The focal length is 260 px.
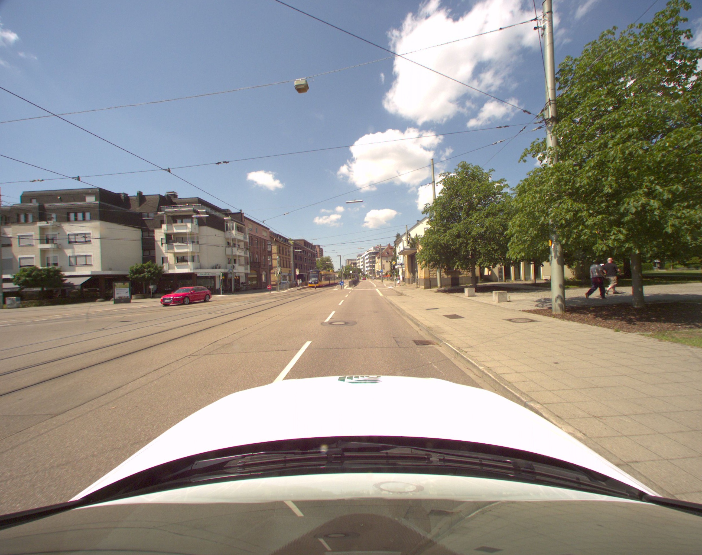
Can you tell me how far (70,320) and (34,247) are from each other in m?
30.6

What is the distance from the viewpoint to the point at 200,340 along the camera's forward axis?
24.1 ft

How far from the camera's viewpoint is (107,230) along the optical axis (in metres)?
34.2

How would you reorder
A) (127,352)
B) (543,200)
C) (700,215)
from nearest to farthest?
(700,215)
(127,352)
(543,200)

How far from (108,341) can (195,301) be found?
1653 cm

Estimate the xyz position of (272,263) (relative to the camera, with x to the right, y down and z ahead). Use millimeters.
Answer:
(-22403, -3286, 70778)

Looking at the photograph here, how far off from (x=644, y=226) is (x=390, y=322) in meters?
7.19

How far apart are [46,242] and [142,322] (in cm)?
3684

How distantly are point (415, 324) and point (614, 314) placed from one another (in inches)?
224

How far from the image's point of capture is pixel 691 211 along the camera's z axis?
214 inches

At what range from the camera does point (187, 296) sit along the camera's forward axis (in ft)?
72.0

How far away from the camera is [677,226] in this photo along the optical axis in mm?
5644

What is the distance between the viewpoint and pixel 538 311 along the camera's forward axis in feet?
31.0

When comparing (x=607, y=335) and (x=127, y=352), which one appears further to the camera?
(x=127, y=352)

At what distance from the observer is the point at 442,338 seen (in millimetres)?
6005

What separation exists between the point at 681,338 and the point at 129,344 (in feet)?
41.3

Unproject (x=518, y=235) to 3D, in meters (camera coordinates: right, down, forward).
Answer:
(5.75, -1.43, 9.30)

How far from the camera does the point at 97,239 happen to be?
33057mm

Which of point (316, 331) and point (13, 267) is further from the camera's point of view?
point (13, 267)

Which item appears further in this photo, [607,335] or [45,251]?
[45,251]

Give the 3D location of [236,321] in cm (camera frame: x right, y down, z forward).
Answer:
(-494, 184, 1082)

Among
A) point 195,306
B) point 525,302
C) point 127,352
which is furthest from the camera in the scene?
point 195,306

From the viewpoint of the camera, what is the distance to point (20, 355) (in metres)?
6.79
